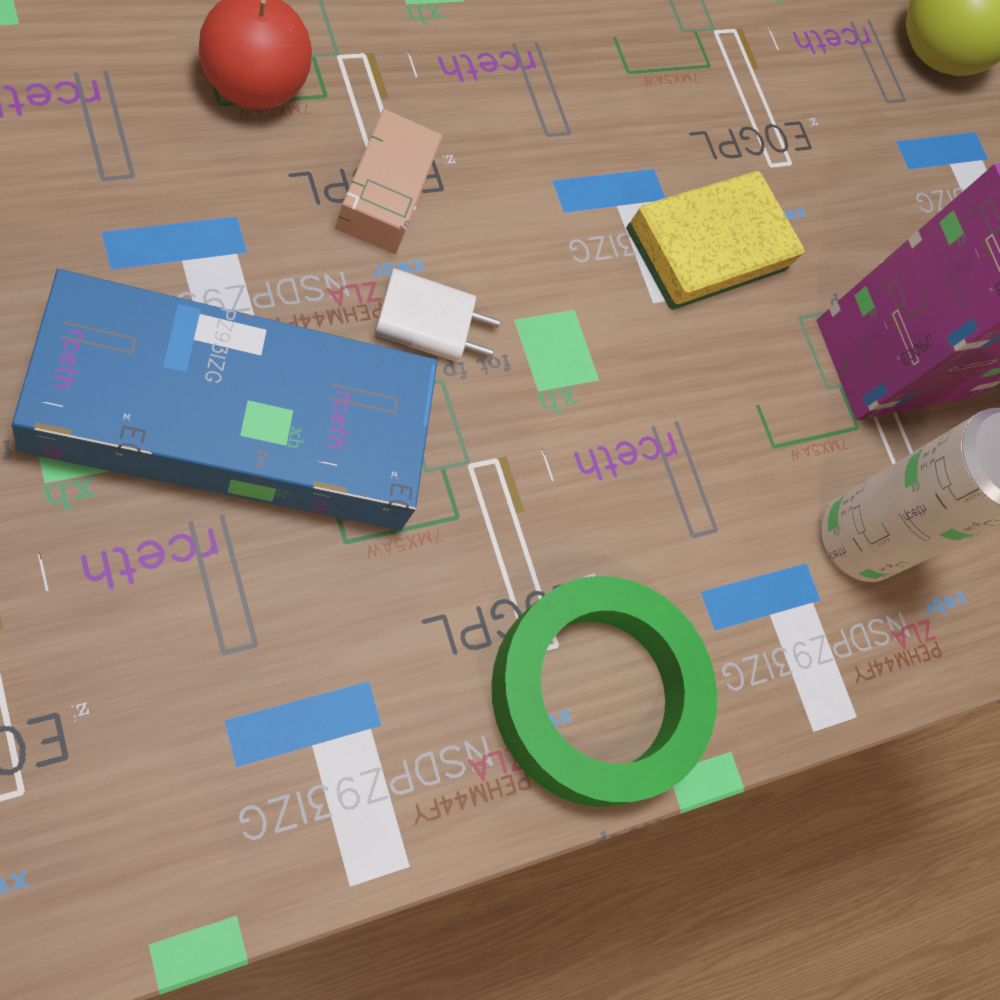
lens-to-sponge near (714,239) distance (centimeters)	69.3
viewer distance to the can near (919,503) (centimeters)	59.0
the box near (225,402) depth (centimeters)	56.0
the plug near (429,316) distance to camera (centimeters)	63.2
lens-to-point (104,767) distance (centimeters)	52.5
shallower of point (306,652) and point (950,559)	point (306,652)
